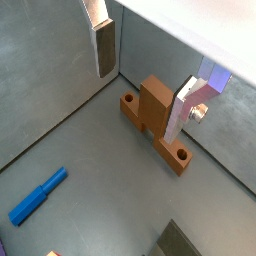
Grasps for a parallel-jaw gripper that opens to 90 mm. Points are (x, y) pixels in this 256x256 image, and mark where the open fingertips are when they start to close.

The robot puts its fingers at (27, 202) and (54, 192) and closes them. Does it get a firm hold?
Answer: No

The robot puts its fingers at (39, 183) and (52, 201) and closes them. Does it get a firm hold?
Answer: Yes

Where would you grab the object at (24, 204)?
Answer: [[34, 186], [47, 209]]

